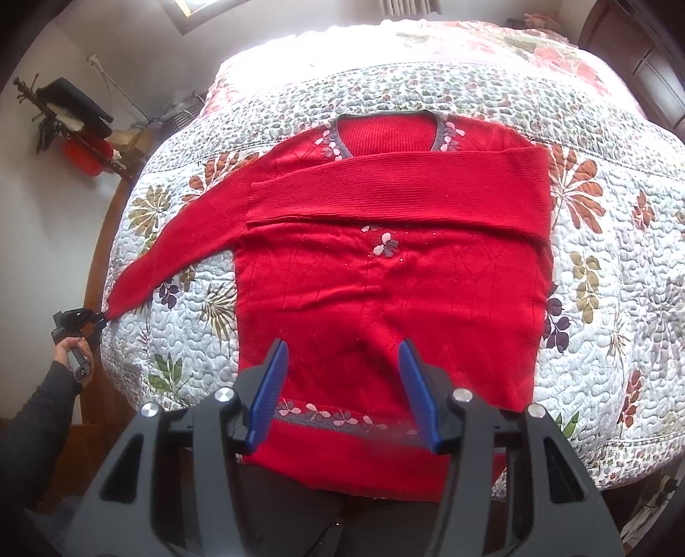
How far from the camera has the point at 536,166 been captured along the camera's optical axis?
268mm

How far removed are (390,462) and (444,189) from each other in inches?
14.00

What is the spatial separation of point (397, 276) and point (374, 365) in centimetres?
10.8

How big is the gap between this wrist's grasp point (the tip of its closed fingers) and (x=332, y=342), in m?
0.186

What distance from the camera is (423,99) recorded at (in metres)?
0.331

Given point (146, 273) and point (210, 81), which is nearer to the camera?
point (146, 273)

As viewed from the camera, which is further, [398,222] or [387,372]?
[398,222]

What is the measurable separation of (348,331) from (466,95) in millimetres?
404

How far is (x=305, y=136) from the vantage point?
1.278ft

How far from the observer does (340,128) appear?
371mm

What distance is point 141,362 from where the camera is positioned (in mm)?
412

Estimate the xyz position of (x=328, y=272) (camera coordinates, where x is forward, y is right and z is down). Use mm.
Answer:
(329, -19, -11)

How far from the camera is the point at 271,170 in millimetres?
401

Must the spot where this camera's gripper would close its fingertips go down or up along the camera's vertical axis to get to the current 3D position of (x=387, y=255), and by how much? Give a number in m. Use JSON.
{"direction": "up", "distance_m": 0.068}

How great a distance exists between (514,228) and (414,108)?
23.9 cm

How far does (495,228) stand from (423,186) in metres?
0.108

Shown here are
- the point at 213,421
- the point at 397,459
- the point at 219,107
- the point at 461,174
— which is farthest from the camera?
the point at 219,107

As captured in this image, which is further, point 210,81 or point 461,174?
point 210,81

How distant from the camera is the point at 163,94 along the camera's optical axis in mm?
1493

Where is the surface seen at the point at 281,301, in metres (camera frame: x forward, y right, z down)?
(0.340, -0.083, 0.027)

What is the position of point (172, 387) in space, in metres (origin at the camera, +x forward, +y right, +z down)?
(0.375, -0.311, 0.193)

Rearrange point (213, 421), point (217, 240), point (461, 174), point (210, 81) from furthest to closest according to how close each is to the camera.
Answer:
point (210, 81), point (217, 240), point (461, 174), point (213, 421)

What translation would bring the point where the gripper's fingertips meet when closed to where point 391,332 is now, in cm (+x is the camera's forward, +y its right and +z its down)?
(16.2, 5.2, 2.2)

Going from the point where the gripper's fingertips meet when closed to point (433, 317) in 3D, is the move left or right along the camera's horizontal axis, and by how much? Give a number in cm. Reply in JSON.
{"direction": "right", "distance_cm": 10.0}

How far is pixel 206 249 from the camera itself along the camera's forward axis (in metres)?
0.390

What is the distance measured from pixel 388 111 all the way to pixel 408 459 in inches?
19.34

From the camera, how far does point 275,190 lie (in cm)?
38.4
